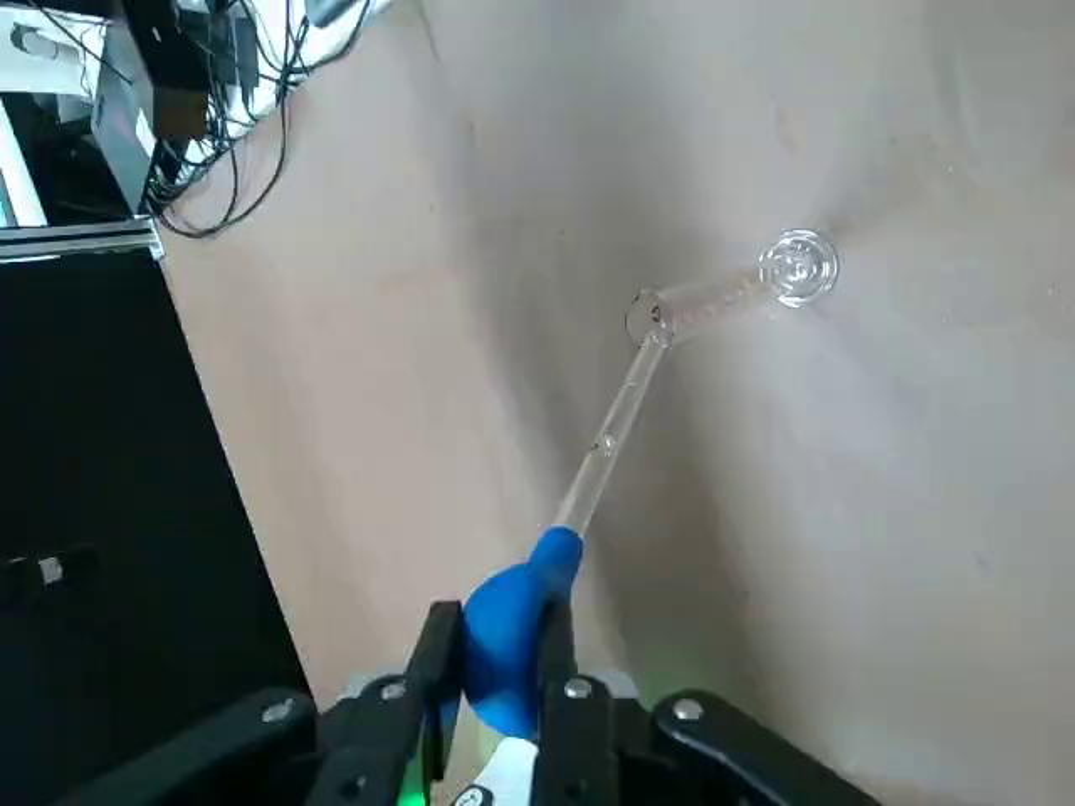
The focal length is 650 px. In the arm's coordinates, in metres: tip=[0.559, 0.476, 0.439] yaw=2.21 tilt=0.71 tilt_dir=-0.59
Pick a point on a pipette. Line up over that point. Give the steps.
Pipette: pixel (608, 439)
Going straight down, the gripper lands at: (902, 325)
Error right in the picture ≈ -0.032 m
Error up in the picture ≈ 0.012 m, ignoring height (the point only appears below the landing spot because of the viewpoint)
Picture right, in the arm's axes = (cos(yaw), sin(yaw)) = (cos(2.21), sin(2.21)) = (-0.597, 0.803)
Picture up, in the arm's axes = (-sin(yaw), cos(yaw)) = (-0.803, -0.597)
Move = error right × picture right + error up × picture up = -0.032 × (-0.597, 0.803) + 0.012 × (-0.803, -0.597) = (0.009, -0.033) m
Goal = tip + move = (0.559, 0.476) + (0.009, -0.033) = (0.568, 0.443) m
Length of the move = √(0.009² + (-0.033)²) = 0.034 m
Lined up to begin with (within 0.02 m)? 0.034 ≥ 0.02, so no
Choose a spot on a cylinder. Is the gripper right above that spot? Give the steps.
Cylinder: pixel (721, 298)
Going straight down, the gripper lands at: (902, 325)
Error right in the picture ≈ -0.078 m
Error up in the picture ≈ 0.033 m
Picture right, in the arm's axes = (cos(yaw), sin(yaw)) = (cos(2.21), sin(2.21)) = (-0.597, 0.803)
Picture up, in the arm's axes = (-sin(yaw), cos(yaw)) = (-0.803, -0.597)
Move = error right × picture right + error up × picture up = -0.078 × (-0.597, 0.803) + 0.033 × (-0.803, -0.597) = (0.020, -0.082) m
Goal = tip + move = (0.559, 0.476) + (0.020, -0.082) = (0.579, 0.394) m
Length of the move = √(0.020² + (-0.082)²) = 0.084 m
Lined up (within 0.02 m)? 0.084 ≥ 0.02, so no
